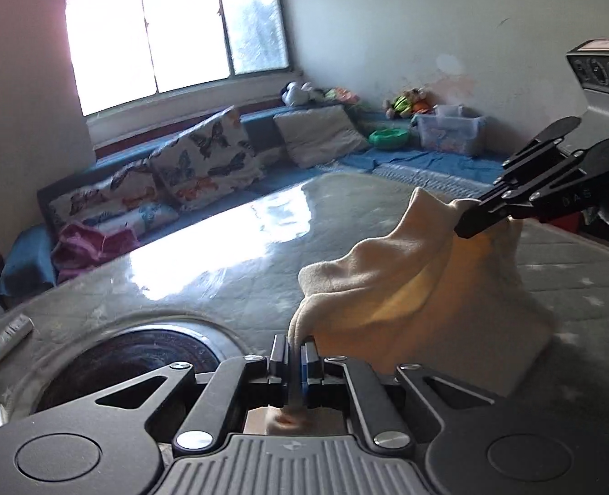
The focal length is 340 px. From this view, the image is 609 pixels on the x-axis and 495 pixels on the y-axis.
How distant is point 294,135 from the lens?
2148 mm

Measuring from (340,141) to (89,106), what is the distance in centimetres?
192.2

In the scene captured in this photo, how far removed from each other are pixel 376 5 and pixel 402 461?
274.8 centimetres

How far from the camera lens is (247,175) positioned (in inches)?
75.68

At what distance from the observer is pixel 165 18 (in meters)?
2.13

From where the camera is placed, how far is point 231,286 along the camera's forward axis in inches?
15.86

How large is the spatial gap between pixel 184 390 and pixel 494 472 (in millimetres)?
78

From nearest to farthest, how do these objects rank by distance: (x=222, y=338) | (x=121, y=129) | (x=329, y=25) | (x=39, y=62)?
(x=222, y=338)
(x=39, y=62)
(x=121, y=129)
(x=329, y=25)

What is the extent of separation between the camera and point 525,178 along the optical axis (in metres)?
0.22

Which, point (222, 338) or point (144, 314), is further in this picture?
point (144, 314)

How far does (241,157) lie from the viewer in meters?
1.92

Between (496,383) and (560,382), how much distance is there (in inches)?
2.72

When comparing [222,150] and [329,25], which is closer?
[222,150]

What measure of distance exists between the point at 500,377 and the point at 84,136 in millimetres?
2057

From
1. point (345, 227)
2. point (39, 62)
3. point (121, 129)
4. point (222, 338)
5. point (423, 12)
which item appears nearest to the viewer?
point (222, 338)

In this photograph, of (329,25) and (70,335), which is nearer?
(70,335)

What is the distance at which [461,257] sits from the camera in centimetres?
25.9

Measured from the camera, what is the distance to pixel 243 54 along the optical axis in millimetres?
2678

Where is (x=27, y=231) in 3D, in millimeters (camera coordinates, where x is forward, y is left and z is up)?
(1282, 1409, 101)

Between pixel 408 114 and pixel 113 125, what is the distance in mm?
2138

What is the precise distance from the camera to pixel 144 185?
1.62 m

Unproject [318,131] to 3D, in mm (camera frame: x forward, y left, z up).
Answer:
(2193, -98, 791)

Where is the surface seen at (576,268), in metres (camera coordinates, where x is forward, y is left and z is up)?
(0.326, -0.349, -0.022)
